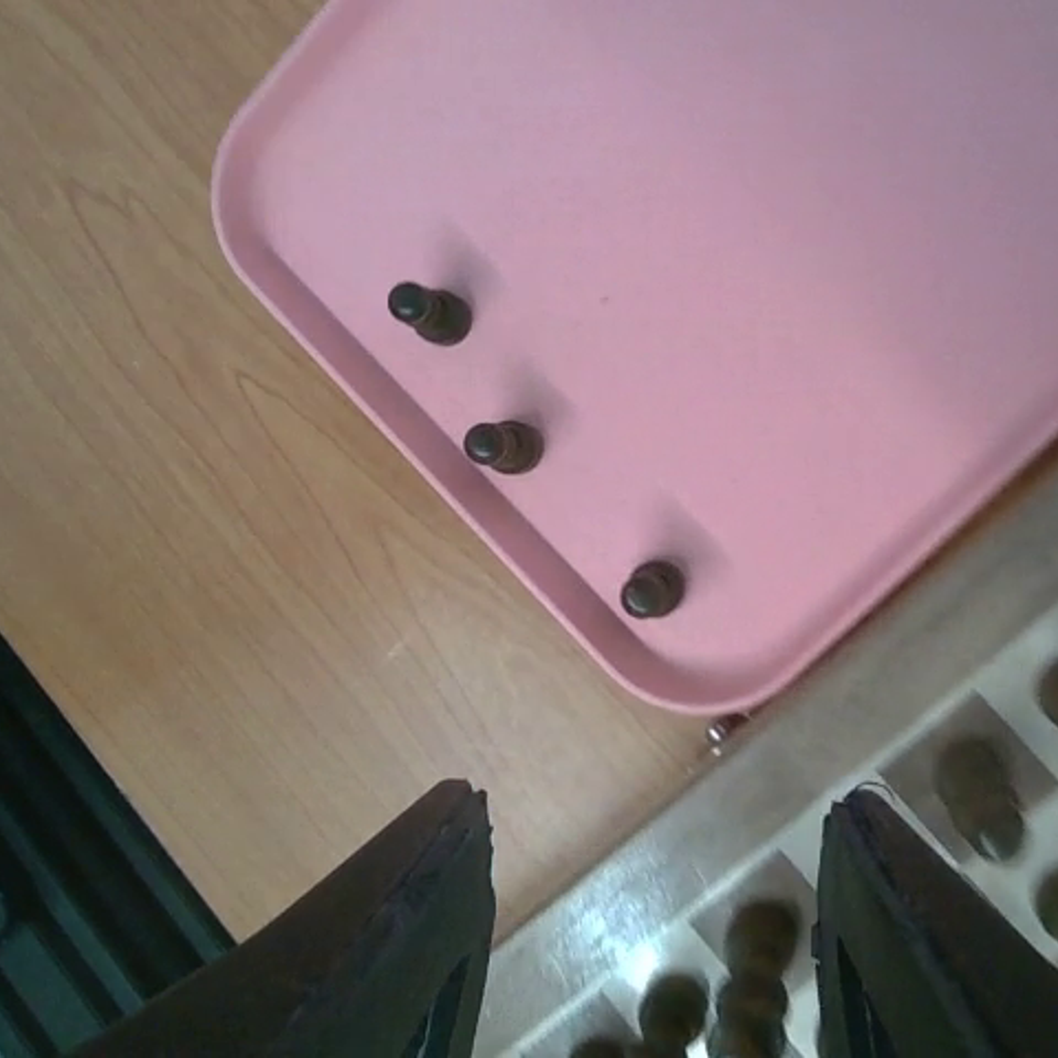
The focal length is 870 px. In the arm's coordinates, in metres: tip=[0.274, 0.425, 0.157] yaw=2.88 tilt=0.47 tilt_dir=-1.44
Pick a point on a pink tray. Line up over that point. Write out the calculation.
Pink tray: pixel (801, 263)
Spot straight below the gripper: (764, 644)
Offset right in the image ≈ 0.009 m
Offset up in the image ≈ 0.101 m
Image right, in the arm's axes = (cos(yaw), sin(yaw)) = (cos(2.88), sin(2.88)) = (-0.966, 0.259)
Image up, in the arm's axes = (-sin(yaw), cos(yaw)) = (-0.259, -0.966)
Move = offset right × image right + offset up × image up = 0.009 × (-0.966, 0.259) + 0.101 × (-0.259, -0.966) = (-0.035, -0.095) m
Target = tip + move = (0.274, 0.425) + (-0.035, -0.095) = (0.239, 0.330) m
Length of the move = √((-0.035)² + (-0.095)²) = 0.101 m
Lined up to begin with (within 0.02 m)? 0.101 ≥ 0.02, so no
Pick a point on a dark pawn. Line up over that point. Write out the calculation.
Dark pawn: pixel (435, 314)
Spot straight below the gripper: (764, 644)
Offset right in the image ≈ -0.085 m
Offset up in the image ≈ 0.087 m
Image right, in the arm's axes = (cos(yaw), sin(yaw)) = (cos(2.88), sin(2.88)) = (-0.966, 0.259)
Image up, in the arm's axes = (-sin(yaw), cos(yaw)) = (-0.259, -0.966)
Move = offset right × image right + offset up × image up = -0.085 × (-0.966, 0.259) + 0.087 × (-0.259, -0.966) = (0.060, -0.106) m
Target = tip + move = (0.274, 0.425) + (0.060, -0.106) = (0.334, 0.319) m
Length of the move = √(0.060² + (-0.106)²) = 0.122 m
Lined up to begin with (within 0.02 m)? 0.122 ≥ 0.02, so no
